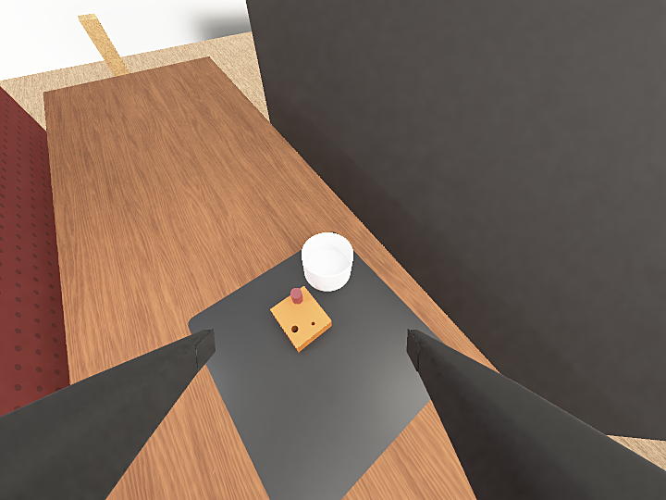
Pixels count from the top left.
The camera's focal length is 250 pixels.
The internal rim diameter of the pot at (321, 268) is 10.7 centimetres.
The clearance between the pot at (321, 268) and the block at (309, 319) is 2.1 centimetres.
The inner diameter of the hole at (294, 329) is 1.3 centimetres.
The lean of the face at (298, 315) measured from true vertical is 90 degrees.
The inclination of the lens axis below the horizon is 58 degrees.
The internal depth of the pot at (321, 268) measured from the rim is 6.8 centimetres.
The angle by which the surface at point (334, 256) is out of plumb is 89 degrees.
